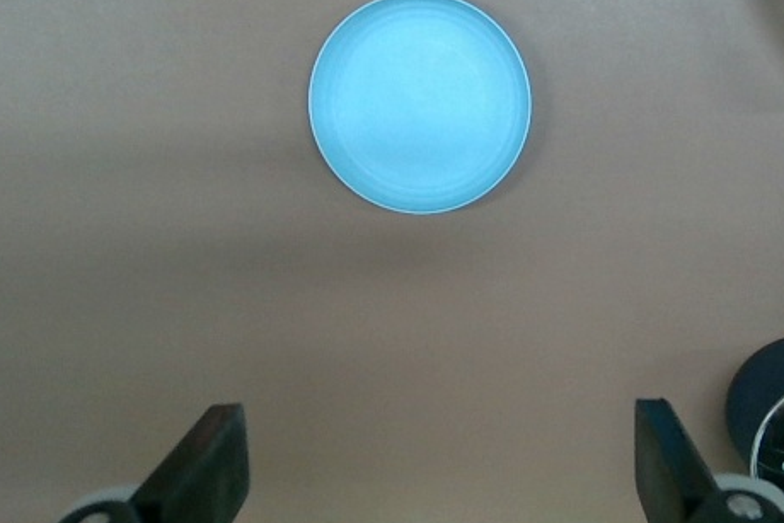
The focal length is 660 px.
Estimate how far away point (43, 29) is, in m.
0.609
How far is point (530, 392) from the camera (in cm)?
65.8
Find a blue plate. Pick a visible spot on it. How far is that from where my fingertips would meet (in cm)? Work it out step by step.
Where the fingertips would meet: at (443, 409), depth: about 16.4 cm
Blue plate: at (421, 101), depth: about 61.1 cm
Ahead = object depth - fingertip depth = 61.1 - 16.4 = 44.7 cm
Right of the fingertips: about -4.9 cm
Down from the fingertips: about -12.3 cm
Straight-line distance = sqrt(ahead^2 + right^2 + down^2) = sqrt(44.7^2 + (-4.9)^2 + (-12.3)^2) = 46.6 cm
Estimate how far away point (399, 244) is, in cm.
63.6
